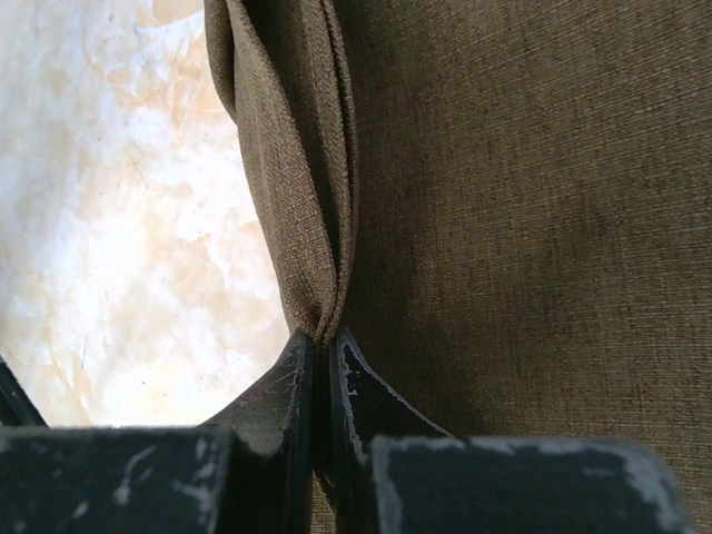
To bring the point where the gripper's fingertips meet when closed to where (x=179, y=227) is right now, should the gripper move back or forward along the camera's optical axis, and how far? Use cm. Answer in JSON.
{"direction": "forward", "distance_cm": 7.0}

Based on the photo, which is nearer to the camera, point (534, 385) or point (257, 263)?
point (534, 385)

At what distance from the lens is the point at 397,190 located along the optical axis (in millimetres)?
158

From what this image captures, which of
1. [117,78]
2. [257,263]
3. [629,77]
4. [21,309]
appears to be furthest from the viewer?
[21,309]

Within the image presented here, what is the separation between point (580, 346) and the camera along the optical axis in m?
0.135

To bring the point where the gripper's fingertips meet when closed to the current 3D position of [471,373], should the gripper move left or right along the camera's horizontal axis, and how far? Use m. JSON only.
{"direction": "right", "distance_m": 0.044}

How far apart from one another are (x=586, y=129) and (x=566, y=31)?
29 millimetres

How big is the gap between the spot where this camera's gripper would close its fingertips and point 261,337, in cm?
5.7

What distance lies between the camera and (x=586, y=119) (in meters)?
0.134

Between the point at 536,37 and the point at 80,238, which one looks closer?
the point at 536,37

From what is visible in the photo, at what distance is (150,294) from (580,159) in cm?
19.1

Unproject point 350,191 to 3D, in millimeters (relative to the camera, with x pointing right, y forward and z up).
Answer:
(-1, 129, 20)

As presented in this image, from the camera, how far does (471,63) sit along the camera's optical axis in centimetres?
14.8

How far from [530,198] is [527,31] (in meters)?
0.049

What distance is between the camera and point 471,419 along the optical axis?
0.148m

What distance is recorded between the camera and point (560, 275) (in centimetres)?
13.7

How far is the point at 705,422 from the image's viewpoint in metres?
0.122

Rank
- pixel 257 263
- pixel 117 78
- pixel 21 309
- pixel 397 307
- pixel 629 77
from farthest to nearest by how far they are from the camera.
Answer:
pixel 21 309 → pixel 117 78 → pixel 257 263 → pixel 397 307 → pixel 629 77

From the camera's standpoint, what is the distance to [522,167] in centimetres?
14.2

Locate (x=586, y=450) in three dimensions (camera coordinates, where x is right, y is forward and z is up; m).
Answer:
(0.016, 0.033, -0.013)

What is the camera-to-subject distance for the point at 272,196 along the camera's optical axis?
13.1 cm

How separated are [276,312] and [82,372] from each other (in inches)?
5.43

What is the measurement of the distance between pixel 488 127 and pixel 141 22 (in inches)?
7.22

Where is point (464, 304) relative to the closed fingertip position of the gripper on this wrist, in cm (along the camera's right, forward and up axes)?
(4.3, 0.1, 1.0)

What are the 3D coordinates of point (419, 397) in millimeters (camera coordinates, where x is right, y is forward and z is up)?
(20, 154, -42)

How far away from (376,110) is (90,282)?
0.603ft

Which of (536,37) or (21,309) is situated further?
(21,309)
